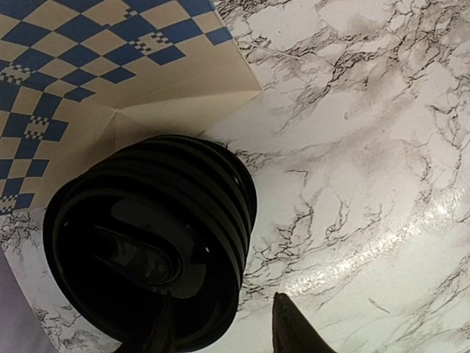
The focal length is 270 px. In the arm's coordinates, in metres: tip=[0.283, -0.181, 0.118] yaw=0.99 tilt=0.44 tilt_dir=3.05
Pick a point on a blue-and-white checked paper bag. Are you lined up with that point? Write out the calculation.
Blue-and-white checked paper bag: pixel (84, 63)
Spot straight below the gripper: (229, 294)
Offset right in the picture ≈ -0.046 m
Offset up in the picture ≈ 0.093 m
Picture right, in the arm's axes = (cos(yaw), sin(yaw)) = (cos(0.99), sin(0.99)) = (0.549, 0.836)
Picture up, in the arm's axes = (-sin(yaw), cos(yaw)) = (-0.836, 0.549)
Move = offset right * picture right + offset up * picture up = -0.046 * (0.549, 0.836) + 0.093 * (-0.836, 0.549) = (-0.103, 0.013) m
Target = tip + move = (0.283, -0.181) + (-0.103, 0.013) = (0.180, -0.168) m
Length of the move = sqrt((-0.103)^2 + 0.013^2) = 0.104 m
Lined up (within 0.02 m)? 0.104 >= 0.02, so no
